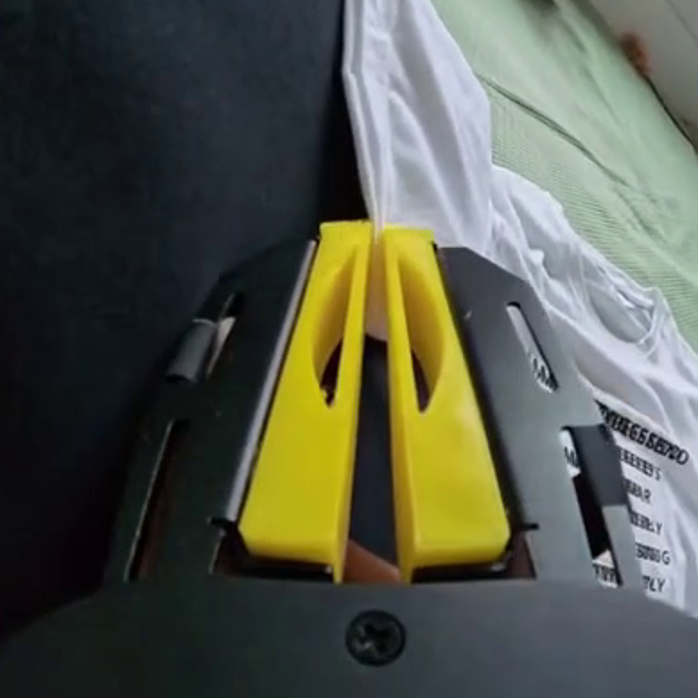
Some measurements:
In this image, the depth of the spot at pixel (654, 314) is roughly 62.1 centimetres.
In this image, the depth of the spot at pixel (36, 340) is roughly 10.6 centimetres.
In this image, the depth of the spot at pixel (562, 548) is roughly 6.5 centimetres.
In this image, the depth of the spot at pixel (6, 13) is roughly 8.6 centimetres.
In this image, the depth of the spot at pixel (56, 472) is roughly 11.1 centimetres.
